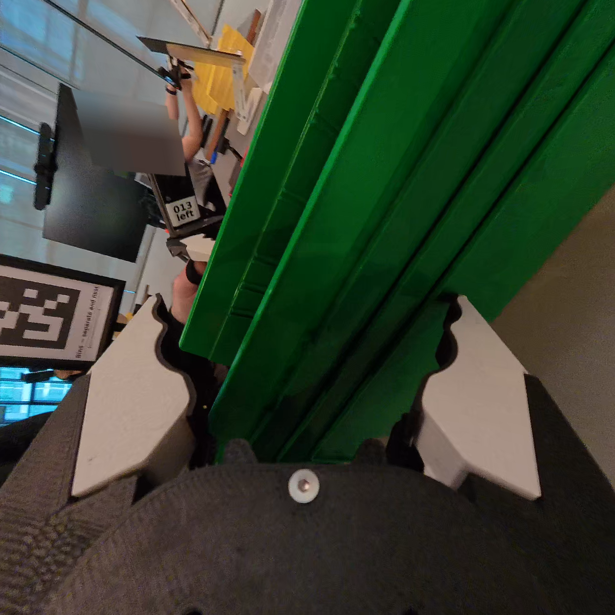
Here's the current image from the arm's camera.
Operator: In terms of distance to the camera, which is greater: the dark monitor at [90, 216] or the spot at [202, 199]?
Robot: the dark monitor at [90, 216]
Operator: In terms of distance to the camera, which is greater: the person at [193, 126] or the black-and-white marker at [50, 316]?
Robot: the person
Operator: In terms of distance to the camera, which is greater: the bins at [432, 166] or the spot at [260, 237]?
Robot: the spot at [260, 237]
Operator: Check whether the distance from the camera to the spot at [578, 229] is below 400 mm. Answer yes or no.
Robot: yes
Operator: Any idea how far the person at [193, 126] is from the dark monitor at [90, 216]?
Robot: 236 cm
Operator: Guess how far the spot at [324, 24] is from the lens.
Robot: 14 cm
